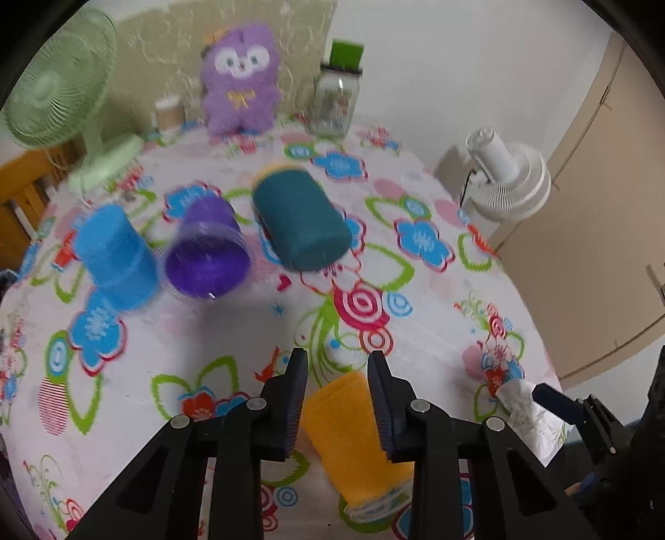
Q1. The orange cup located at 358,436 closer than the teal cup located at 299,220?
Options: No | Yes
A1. Yes

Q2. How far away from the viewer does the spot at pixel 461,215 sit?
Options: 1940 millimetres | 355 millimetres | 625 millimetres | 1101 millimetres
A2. 355 millimetres

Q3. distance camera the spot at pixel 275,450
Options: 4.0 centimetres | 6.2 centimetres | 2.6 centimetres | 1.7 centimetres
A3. 6.2 centimetres

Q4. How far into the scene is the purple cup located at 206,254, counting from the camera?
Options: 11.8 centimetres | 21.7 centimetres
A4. 21.7 centimetres

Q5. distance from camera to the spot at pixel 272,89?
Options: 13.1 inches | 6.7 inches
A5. 13.1 inches

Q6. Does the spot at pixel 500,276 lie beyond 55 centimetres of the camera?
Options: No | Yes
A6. No

